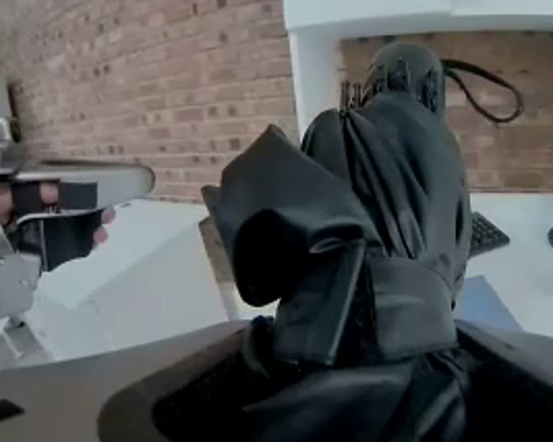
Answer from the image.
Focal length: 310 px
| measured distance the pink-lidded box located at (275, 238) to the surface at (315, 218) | not in the image |
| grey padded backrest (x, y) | grey padded backrest not found |
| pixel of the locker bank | not visible |
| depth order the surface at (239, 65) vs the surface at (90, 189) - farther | the surface at (239, 65) |
